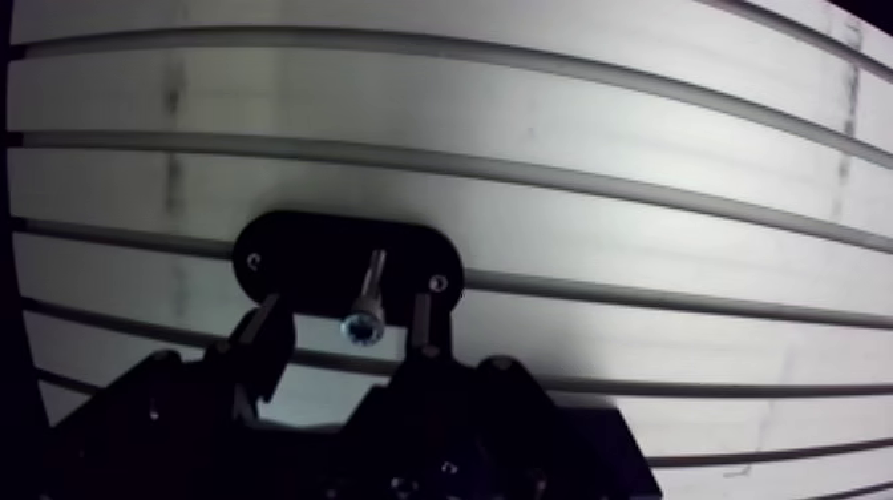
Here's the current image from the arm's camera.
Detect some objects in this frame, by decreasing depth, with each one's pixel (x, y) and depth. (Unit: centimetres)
silver metal bolt: [437, 282], 22.0 cm
black oval plate: [319, 263], 21.6 cm
silver metal bolt: [366, 322], 17.8 cm

